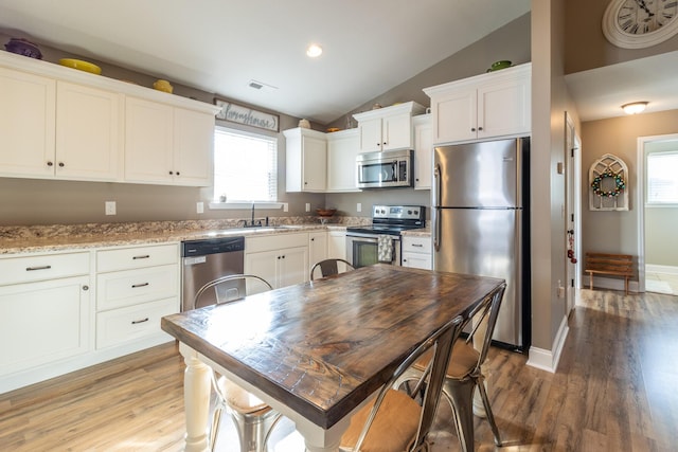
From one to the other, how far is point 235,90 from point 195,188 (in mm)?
1182

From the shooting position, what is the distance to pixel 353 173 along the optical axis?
14.3ft

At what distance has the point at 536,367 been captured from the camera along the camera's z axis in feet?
7.95

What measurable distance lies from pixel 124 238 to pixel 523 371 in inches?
124

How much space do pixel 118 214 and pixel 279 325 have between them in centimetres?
255

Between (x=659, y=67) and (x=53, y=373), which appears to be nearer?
(x=53, y=373)

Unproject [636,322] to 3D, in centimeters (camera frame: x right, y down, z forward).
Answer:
(298, 97, 332)

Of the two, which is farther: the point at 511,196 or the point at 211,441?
the point at 511,196

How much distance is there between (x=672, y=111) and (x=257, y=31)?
5054 mm

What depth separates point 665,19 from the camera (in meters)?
2.60

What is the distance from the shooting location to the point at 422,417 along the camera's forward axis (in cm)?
95

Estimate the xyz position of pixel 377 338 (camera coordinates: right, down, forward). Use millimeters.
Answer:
(122, 355, 1043)

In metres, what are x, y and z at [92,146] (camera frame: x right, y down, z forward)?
(-1.91, -0.62, 2.56)

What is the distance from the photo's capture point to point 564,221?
9.66 feet

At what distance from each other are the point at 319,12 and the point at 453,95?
1.40 metres

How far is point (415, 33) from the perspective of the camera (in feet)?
11.0

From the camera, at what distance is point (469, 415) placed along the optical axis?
1.44 meters

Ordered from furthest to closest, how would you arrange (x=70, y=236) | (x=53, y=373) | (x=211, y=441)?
1. (x=70, y=236)
2. (x=53, y=373)
3. (x=211, y=441)

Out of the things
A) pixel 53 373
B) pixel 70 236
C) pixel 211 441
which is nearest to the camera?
pixel 211 441

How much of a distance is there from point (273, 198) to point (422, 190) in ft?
6.17

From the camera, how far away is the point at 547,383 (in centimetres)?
221

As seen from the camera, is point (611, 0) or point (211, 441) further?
point (611, 0)

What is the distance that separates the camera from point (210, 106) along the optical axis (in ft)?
10.6
